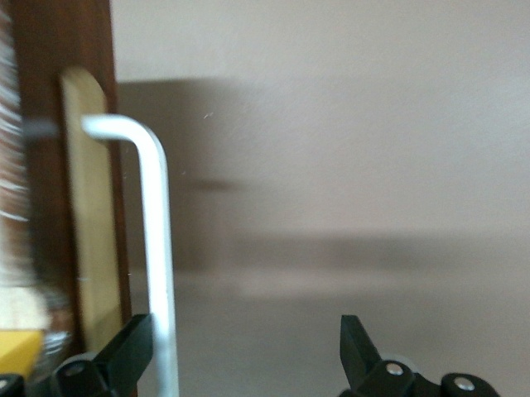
Measured against the claw, the white bar handle lies left.
In the wrist camera image, pointing straight at the white bar handle requires the gripper to move up.
